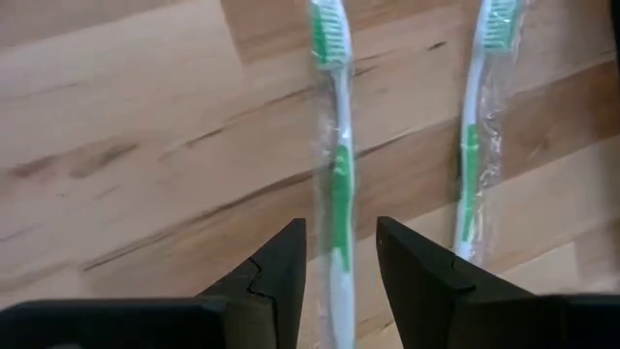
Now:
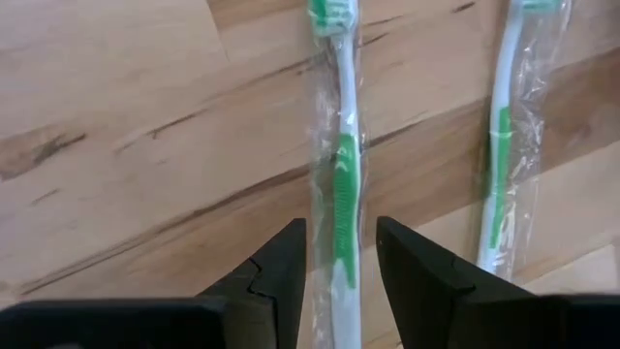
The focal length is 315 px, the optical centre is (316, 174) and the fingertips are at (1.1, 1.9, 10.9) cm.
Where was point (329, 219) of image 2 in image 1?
[328, 215]
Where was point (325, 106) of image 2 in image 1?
[325, 123]
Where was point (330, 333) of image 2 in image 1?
[328, 311]
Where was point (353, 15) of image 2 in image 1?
[348, 54]
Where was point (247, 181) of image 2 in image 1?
[261, 183]
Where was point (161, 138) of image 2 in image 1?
[194, 148]
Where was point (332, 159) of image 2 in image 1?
[331, 166]
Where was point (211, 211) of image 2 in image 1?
[233, 207]
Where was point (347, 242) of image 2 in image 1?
[343, 234]
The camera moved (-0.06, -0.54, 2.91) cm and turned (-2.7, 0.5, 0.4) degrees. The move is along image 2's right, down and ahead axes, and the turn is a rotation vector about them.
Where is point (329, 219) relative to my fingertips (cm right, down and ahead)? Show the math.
Same point in image 1: (328, 215)
Lens distortion: small
Without the rotation = (328, 215) rotated by (2.7, -0.5, -0.4) degrees = (325, 200)
Disparity in y = 200 − 219 = -19 px
Pixels from centre = 200 − 174 = 26 px
Depth = (focal length × move down − pixels from centre × move ahead) / disparity = (315 × (-0.54) − 26 × 2.91) / (-19) = (-170.1 − 75.66) / (-19) = -245.76 / (-19) = 12.9 cm
Right of the camera = (x − centre x) × depth / focal length = (329 − 316) × 12.9 / 315 = 0.5 cm
Down from the camera = (y − centre y) × depth / focal length = (219 − 174) × 12.9 / 315 = 1.8 cm
Offset = (right, down, depth) − fingertips = (0.5, 1.8, 12.9) − (1.1, 1.9, 10.9) = (-0.6, -0.1, 2.0) cm
Between the fingers? no
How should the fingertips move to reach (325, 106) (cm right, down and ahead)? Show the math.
Same point in image 1: (325, 123)
Lens distortion: small
Without the rotation = (325, 123) rotated by (2.7, -0.5, -0.4) degrees = (322, 108)
Disparity in x = 322 − 325 = -3 px, too small to triangulate
Depth ≈ 12.0 cm
Right of the camera = (x − centre x) × depth / focal length = (325 − 316) × 12.0 / 315 = 0.3 cm
Down from the camera = (y − centre y) × depth / focal length = (106 − 174) × 12.0 / 315 = -2.6 cm
Offset = (right, down, depth) − fingertips = (0.3, -2.6, 12.0) − (1.1, 1.9, 10.9) = (-0.8, -4.5, 1.1) cm
Between the fingers? no
